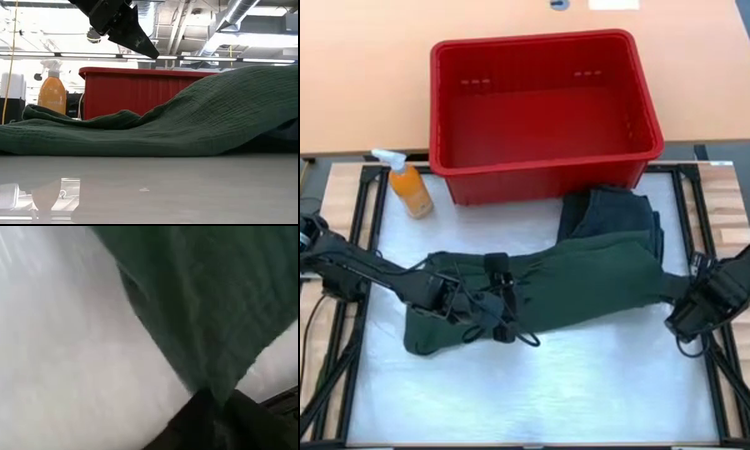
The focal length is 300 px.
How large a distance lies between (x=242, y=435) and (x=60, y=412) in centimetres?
15.3

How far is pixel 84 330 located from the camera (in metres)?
0.195

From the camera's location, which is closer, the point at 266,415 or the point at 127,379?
the point at 266,415

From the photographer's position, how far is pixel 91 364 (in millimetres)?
200

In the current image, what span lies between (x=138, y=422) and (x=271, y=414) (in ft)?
0.471

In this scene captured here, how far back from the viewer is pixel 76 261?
0.616ft

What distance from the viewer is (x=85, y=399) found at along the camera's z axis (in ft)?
0.667

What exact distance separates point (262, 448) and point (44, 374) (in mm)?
162

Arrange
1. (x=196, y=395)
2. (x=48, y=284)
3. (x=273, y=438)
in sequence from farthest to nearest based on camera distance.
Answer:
(x=48, y=284) > (x=196, y=395) > (x=273, y=438)

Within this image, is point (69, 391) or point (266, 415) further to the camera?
point (69, 391)

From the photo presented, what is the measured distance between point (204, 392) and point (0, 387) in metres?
0.148

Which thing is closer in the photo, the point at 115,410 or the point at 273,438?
the point at 273,438

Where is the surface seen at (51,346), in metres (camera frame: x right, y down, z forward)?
(-0.060, 0.006, 0.194)

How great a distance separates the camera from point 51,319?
192mm

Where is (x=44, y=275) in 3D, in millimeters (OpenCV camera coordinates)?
(-61, -36, 187)

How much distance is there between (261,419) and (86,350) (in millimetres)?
143

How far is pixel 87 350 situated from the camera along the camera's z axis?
19.8cm

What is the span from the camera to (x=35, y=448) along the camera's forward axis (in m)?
0.204

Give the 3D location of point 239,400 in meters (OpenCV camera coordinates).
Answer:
(0.028, 0.019, 0.087)

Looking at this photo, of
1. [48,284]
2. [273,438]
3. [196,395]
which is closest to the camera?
[273,438]

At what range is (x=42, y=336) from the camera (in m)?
0.193

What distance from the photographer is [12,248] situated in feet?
0.598

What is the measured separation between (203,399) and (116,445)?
139mm
